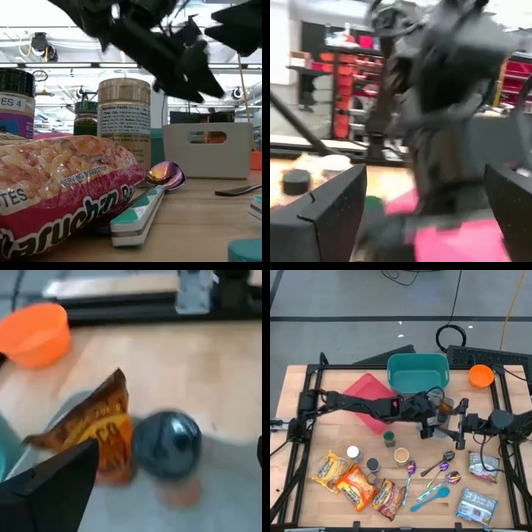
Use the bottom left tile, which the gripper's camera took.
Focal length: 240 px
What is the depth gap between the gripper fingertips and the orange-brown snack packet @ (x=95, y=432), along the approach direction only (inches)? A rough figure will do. 2
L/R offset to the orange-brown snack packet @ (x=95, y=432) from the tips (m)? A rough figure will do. left 0.05
